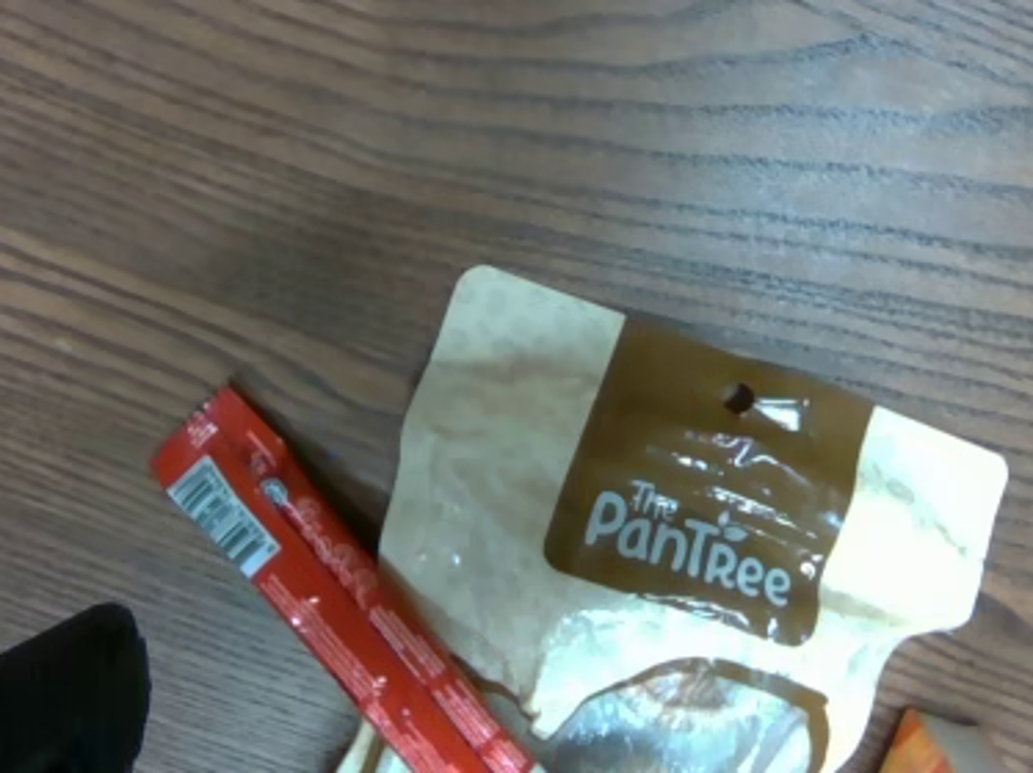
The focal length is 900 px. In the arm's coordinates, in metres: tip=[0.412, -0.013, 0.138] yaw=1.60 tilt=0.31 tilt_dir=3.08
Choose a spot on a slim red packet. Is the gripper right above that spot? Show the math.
Slim red packet: at (236, 484)
Where the gripper would land: (586, 398)
Error right in the picture: about -0.091 m
Error up in the picture: about -0.024 m
Picture right, in the arm's axes = (cos(yaw), sin(yaw)) = (cos(1.60), sin(1.60)) = (-0.029, 1.000)
Picture up, in the arm's axes = (-sin(yaw), cos(yaw)) = (-1.000, -0.029)
Move = error right * picture right + error up * picture up = -0.091 * (-0.029, 1.000) + (-0.024) * (-1.000, -0.029) = (0.027, -0.090) m
Target = tip + move = (0.412, -0.013) + (0.027, -0.090) = (0.439, -0.103) m
Distance to move = sqrt(0.027^2 + (-0.090)^2) = 0.094 m
Lined up (within 0.02 m)? 0.094 >= 0.02, so no
